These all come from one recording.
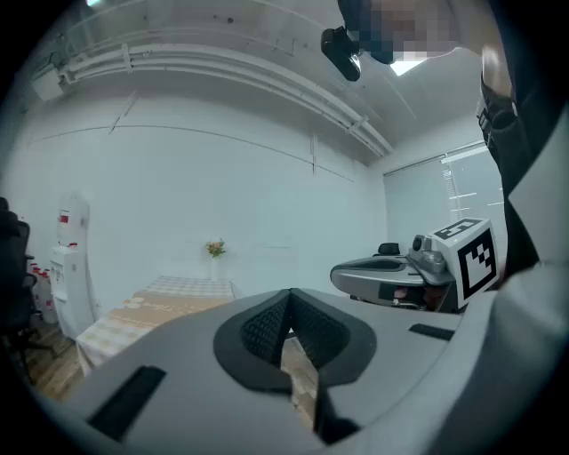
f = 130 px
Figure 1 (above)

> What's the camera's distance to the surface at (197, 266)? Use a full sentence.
The surface at (197, 266) lies at roughly 38.8 inches from the camera.
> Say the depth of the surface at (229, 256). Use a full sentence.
The camera is separated from the surface at (229, 256) by 44.1 inches.
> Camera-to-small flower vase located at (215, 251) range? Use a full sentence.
The small flower vase located at (215, 251) appears at a camera distance of 38.8 inches.
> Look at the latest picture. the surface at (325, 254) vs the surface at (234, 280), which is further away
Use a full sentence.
Of the surface at (325, 254) and the surface at (234, 280), the one with the larger depth is the surface at (325, 254).
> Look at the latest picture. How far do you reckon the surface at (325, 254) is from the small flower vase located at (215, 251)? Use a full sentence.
The surface at (325, 254) and the small flower vase located at (215, 251) are 49.0 inches apart.
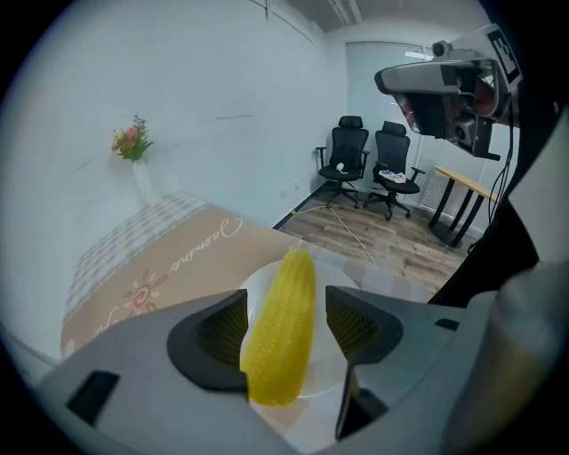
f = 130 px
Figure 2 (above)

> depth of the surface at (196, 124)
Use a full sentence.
The surface at (196, 124) has a depth from the camera of 20.5 inches.
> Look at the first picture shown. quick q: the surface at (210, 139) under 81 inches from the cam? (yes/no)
yes
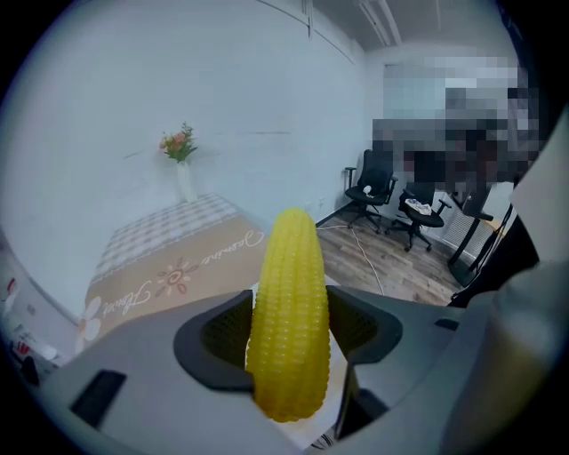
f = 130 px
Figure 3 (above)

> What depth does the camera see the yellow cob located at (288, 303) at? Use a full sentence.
From the viewpoint of this photo, the yellow cob located at (288, 303) is 3.4 inches away.
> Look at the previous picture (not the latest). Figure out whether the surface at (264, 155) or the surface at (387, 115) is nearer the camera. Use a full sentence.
From the camera's viewpoint, the closer of the surface at (387, 115) and the surface at (264, 155) is the surface at (264, 155).
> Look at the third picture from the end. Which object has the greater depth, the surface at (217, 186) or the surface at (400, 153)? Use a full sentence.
Comparing the surface at (400, 153) and the surface at (217, 186), the more distant object is the surface at (400, 153).
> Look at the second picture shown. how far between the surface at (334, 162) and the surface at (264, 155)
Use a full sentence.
The vector from the surface at (334, 162) to the surface at (264, 155) has a length of 51.9 inches.
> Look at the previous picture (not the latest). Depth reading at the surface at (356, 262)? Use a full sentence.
The surface at (356, 262) appears at a camera distance of 7.2 inches.
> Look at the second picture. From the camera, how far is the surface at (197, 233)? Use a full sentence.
The z-distance from the camera to the surface at (197, 233) is 10.9 inches.
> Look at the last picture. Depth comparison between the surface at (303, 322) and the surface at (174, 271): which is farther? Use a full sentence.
Of the surface at (303, 322) and the surface at (174, 271), the one farther from the camera is the surface at (174, 271).
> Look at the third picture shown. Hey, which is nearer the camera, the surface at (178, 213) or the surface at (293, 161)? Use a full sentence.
Measured from the camera, the closer of the surface at (178, 213) and the surface at (293, 161) is the surface at (178, 213).
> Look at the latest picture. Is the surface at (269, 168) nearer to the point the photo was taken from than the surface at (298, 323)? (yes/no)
no
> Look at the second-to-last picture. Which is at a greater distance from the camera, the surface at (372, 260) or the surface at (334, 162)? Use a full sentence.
Comparing the surface at (372, 260) with the surface at (334, 162), the object at greater depth is the surface at (334, 162).
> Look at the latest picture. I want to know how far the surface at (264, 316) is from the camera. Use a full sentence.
The surface at (264, 316) sits 3.3 inches from the camera.
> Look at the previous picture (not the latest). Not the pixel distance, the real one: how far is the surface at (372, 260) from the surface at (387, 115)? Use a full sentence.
Measured in 3D, the distance from the surface at (372, 260) to the surface at (387, 115) is 79.1 inches.
